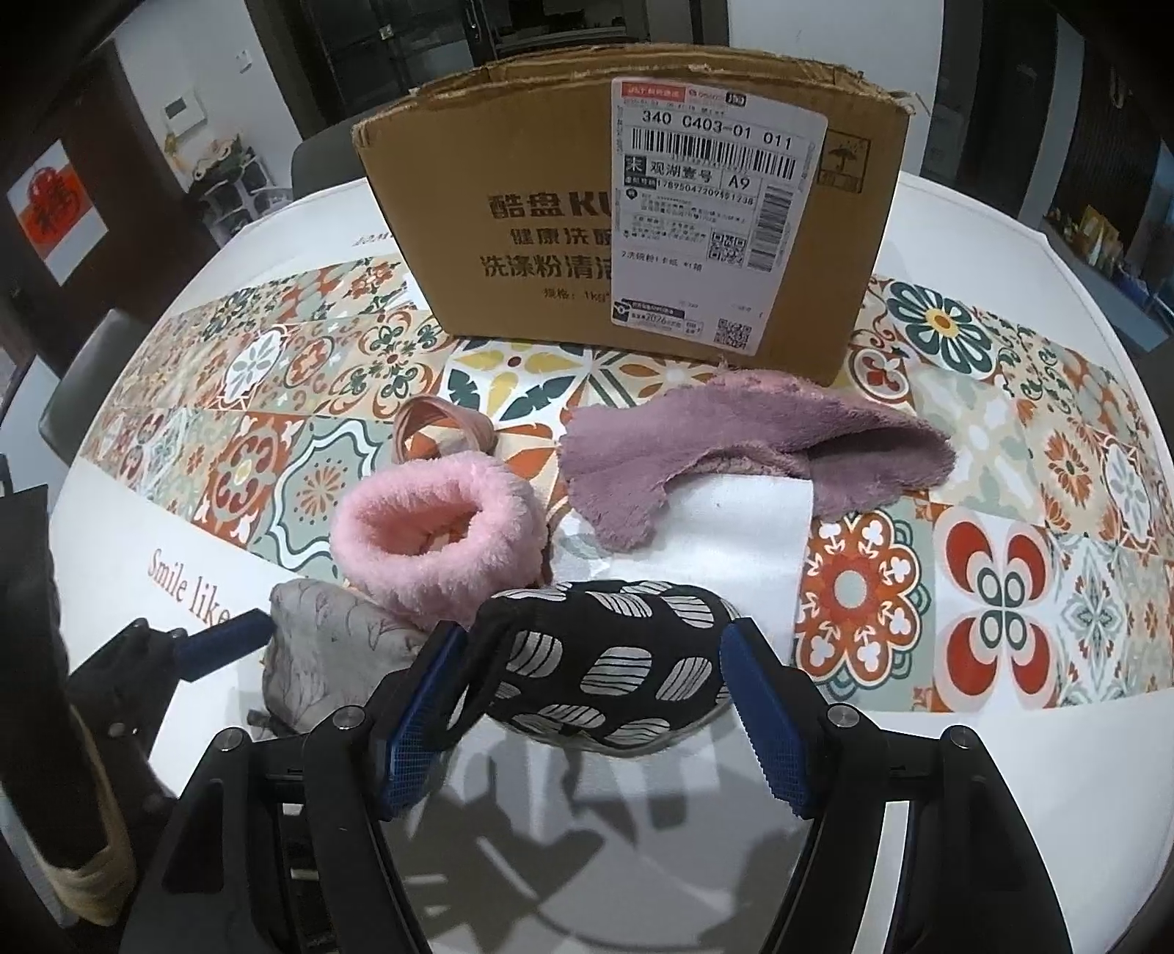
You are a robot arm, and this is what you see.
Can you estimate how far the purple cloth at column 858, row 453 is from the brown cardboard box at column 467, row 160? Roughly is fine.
~0.21 meters

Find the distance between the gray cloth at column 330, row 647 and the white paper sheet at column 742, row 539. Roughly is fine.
~0.17 meters

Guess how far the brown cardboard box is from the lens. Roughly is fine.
~0.14 meters

